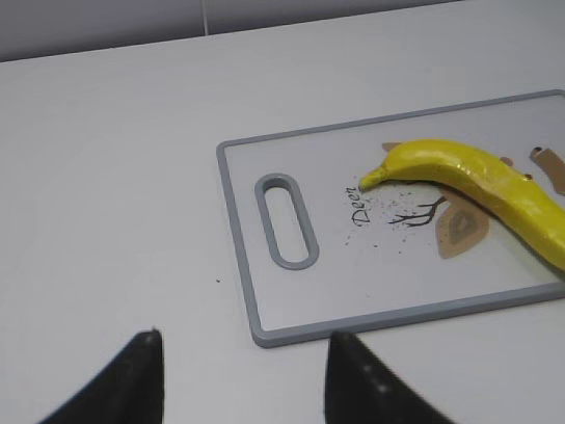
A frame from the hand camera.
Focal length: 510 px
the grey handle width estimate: 4.0 centimeters
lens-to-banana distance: 40.8 centimeters
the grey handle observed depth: 47.7 centimeters
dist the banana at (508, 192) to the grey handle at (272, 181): 19.5 centimeters
